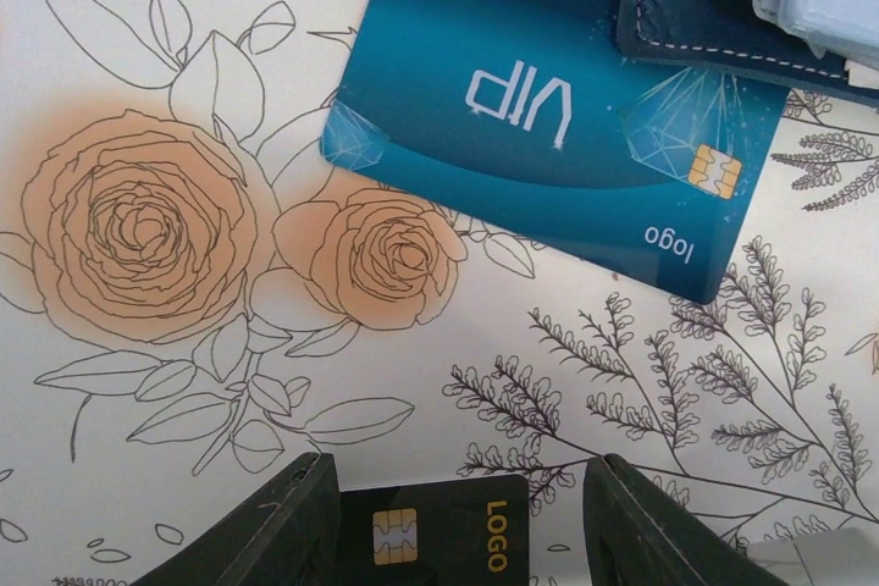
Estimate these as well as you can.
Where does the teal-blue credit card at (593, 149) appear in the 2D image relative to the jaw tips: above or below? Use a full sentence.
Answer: The teal-blue credit card at (593, 149) appears above the jaw tips in the 2D image.
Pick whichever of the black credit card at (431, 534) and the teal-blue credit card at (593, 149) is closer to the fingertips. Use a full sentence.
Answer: The fingertips lie closer to one of the black credit card at (431, 534) and the teal-blue credit card at (593, 149): the black credit card.
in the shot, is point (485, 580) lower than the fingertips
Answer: Yes.
